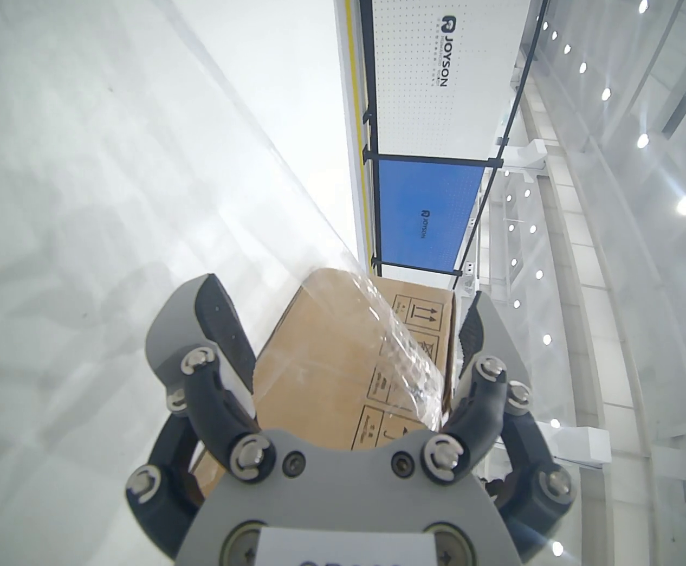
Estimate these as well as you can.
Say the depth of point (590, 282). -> 7.68 m
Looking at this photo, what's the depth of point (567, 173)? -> 9.12 m
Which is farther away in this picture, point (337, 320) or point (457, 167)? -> Point (457, 167)
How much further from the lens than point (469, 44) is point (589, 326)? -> 5.65 m
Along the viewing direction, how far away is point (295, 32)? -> 1.09 m
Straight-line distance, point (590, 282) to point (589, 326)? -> 1.49 m
